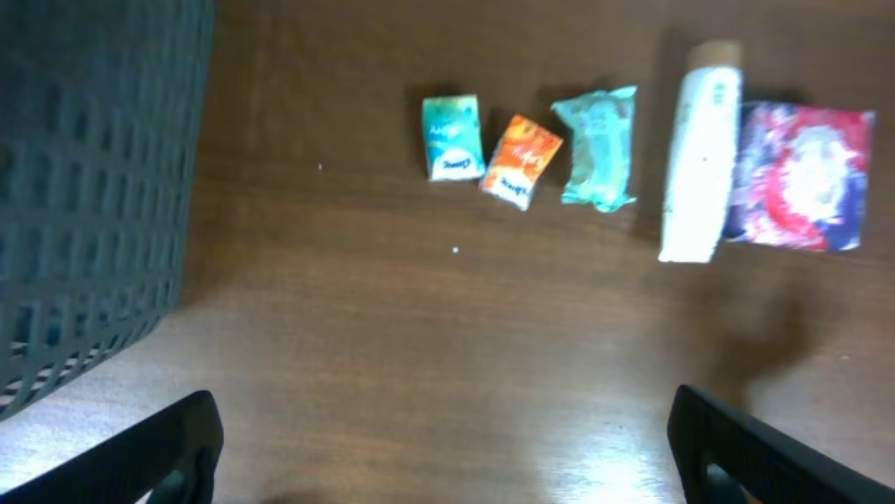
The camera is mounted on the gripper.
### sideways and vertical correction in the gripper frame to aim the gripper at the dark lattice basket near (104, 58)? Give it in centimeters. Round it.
Move 19 cm to the left and 6 cm up.

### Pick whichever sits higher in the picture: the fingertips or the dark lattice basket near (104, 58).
The dark lattice basket near (104, 58) is higher in the picture.

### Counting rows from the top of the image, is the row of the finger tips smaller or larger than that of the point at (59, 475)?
The row number is smaller for the finger tips.

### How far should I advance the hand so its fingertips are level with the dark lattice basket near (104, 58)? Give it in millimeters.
197 mm forward.

